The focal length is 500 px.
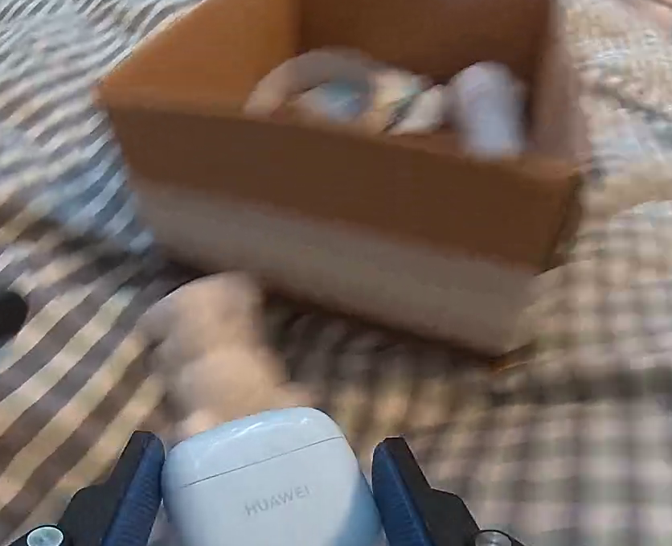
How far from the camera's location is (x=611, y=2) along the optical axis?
50.8 cm

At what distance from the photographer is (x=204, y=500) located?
90 millimetres

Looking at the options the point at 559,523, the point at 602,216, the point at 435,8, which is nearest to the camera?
the point at 559,523

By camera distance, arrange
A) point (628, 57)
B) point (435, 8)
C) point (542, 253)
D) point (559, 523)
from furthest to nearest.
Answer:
point (628, 57) → point (435, 8) → point (542, 253) → point (559, 523)

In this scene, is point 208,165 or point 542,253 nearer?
point 542,253

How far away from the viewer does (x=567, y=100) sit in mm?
175

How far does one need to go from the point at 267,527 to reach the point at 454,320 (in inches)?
4.97

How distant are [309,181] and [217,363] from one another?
0.258 feet

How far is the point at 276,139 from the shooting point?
0.524 feet

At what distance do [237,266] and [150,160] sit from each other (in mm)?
63

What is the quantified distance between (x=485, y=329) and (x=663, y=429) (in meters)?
0.082

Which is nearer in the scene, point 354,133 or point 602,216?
point 354,133

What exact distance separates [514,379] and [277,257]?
0.369ft

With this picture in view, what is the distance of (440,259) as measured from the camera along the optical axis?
0.564 feet

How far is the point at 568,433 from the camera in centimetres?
15.8

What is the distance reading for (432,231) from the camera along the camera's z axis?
0.164 m

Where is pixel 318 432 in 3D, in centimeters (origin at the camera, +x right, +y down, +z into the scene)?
(-0.3, 3.4, 10.2)

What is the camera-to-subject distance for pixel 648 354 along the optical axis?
167 millimetres

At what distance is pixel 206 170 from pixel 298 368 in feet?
0.312

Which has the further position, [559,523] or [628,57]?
[628,57]

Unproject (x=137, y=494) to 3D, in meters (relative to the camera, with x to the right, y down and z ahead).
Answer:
(-0.038, 0.043, 0.083)

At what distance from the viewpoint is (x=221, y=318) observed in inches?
7.43

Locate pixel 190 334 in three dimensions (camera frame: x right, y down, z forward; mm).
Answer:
(-57, 24, 188)
